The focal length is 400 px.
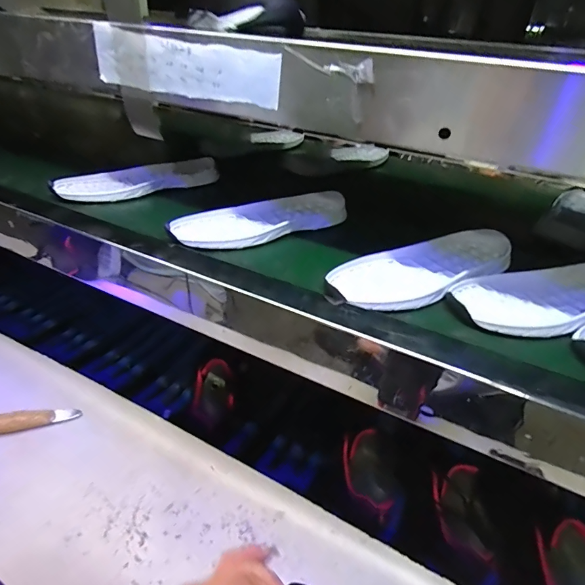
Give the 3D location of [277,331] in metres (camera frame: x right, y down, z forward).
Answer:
(-0.047, 0.125, 1.295)

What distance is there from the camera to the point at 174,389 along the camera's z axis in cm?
80.6

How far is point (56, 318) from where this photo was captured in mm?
991

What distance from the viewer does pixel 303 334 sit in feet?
4.338

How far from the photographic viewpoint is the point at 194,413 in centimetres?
70.0

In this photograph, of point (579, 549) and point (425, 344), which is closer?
point (425, 344)

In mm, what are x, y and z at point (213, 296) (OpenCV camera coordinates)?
(-230, 12, 1175)

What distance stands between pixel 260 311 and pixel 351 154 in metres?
0.546

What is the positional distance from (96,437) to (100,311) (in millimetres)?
405

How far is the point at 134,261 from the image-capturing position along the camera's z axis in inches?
43.75

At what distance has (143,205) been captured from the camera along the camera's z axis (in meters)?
0.656

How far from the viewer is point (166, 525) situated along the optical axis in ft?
1.746

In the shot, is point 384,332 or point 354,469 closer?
point 384,332

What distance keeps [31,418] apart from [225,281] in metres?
0.433

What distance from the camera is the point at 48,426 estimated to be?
0.635m

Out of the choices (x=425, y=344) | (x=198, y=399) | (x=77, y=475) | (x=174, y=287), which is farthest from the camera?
(x=174, y=287)

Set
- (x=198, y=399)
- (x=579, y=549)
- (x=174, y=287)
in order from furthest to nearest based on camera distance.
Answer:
(x=174, y=287), (x=198, y=399), (x=579, y=549)

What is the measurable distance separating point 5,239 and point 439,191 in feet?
3.571

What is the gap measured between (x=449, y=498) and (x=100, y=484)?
49.0cm

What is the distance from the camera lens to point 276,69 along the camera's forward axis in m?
0.413

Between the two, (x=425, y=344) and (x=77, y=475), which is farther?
(x=77, y=475)

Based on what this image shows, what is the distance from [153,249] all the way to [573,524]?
0.639 m

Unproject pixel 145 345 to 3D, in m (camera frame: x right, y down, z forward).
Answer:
(-0.334, 0.121, 0.918)
